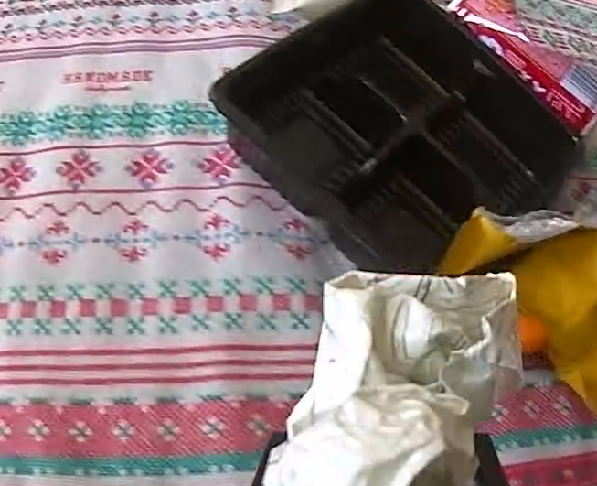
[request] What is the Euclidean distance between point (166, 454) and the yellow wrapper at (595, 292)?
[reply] 15.3 centimetres
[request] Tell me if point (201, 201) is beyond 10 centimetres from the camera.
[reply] Yes
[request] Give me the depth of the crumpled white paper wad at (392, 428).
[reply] 8.3 centimetres
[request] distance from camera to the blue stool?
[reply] Not in the image
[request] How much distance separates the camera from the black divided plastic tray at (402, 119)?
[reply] 20.8 centimetres
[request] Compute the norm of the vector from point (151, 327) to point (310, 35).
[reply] 12.2 centimetres
